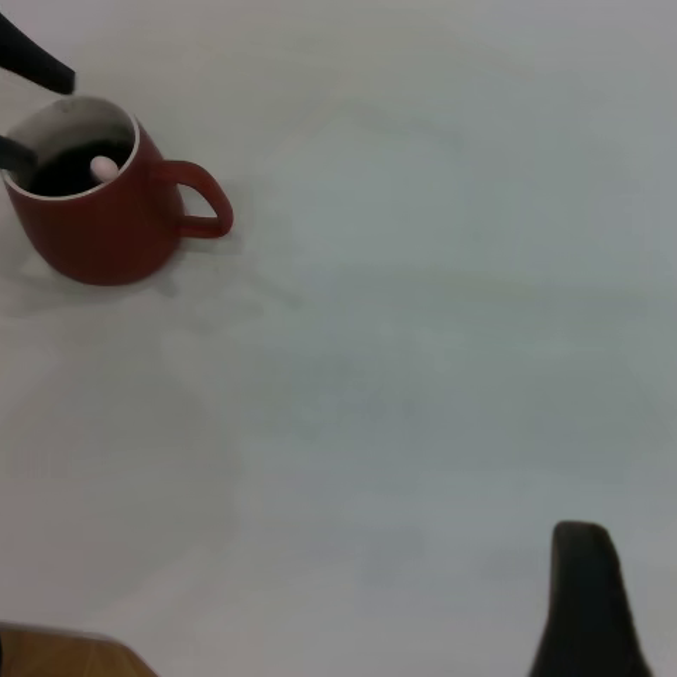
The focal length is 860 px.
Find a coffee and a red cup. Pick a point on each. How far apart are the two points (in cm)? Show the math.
Coffee: pixel (66, 175), depth ≈ 55.1 cm
Red cup: pixel (113, 233), depth ≈ 51.7 cm
Difference across the image ≈ 5.9 cm
Depth difference = 55.1 − 51.7 = 3.4 cm
Distance = √(difference across the image² + depth difference²) = √(5.9² + 3.4²) = 6.8 cm
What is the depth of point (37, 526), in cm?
48.4
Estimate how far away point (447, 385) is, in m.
0.530
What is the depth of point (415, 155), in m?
0.616
